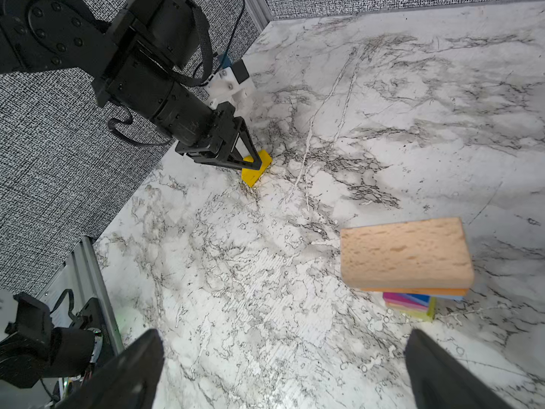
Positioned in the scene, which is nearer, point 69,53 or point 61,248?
point 69,53

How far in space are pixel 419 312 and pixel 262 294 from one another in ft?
0.605

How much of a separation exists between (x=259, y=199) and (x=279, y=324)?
17.8 cm

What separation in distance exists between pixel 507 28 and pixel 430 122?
157mm

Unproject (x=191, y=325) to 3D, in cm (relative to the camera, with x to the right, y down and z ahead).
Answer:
(-11.3, 15.9, 36.1)

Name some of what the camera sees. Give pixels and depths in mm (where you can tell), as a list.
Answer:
- plain plank [406, 258]: 120 mm
- tower [412, 300]

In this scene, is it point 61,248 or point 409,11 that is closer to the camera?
point 409,11

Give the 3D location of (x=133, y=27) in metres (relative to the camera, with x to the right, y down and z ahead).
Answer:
(-0.135, -0.162, 0.250)

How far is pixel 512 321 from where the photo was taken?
0.194m

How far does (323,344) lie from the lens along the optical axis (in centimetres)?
26.1

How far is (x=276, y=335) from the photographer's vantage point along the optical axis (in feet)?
0.955

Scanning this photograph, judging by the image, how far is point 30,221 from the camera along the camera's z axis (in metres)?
0.588

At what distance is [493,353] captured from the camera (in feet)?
0.632

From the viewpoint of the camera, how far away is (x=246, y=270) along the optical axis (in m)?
0.353

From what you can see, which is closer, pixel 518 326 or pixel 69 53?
pixel 518 326

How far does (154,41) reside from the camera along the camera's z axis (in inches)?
10.19

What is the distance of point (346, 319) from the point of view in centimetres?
26.0

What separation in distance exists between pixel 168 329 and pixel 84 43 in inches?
13.42
